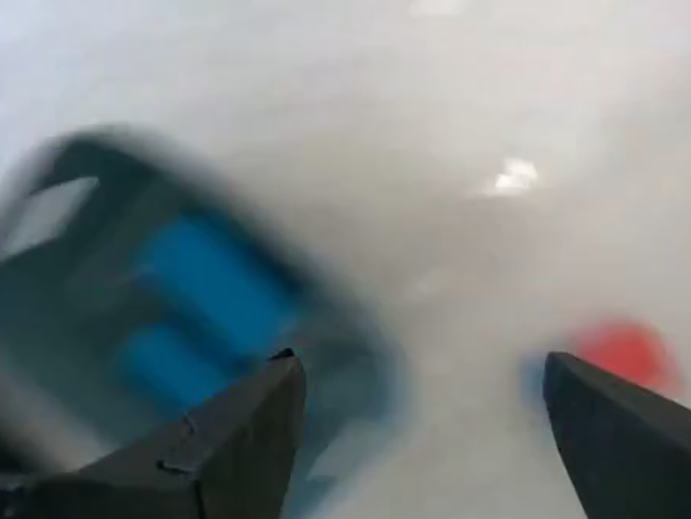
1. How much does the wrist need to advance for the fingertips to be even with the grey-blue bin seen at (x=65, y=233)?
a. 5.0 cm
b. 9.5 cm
b. 9.5 cm
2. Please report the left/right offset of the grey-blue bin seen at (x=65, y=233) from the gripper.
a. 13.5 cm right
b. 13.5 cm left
b. 13.5 cm left
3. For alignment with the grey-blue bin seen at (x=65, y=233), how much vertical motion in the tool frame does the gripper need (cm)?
0.7 cm up
